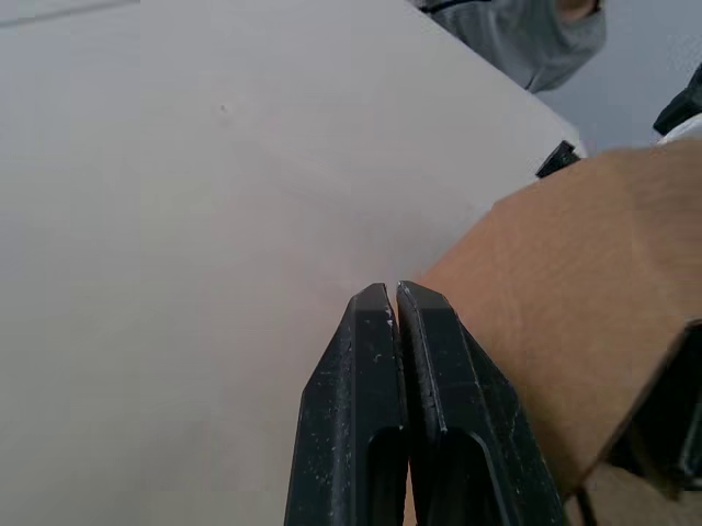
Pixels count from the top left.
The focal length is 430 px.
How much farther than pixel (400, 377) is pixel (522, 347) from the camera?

around 2.5 cm

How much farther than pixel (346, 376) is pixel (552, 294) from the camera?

around 2.3 cm

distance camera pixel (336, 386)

around 6.5 cm

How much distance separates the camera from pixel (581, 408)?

around 7.1 cm

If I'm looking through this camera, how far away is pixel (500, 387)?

around 6.4 cm

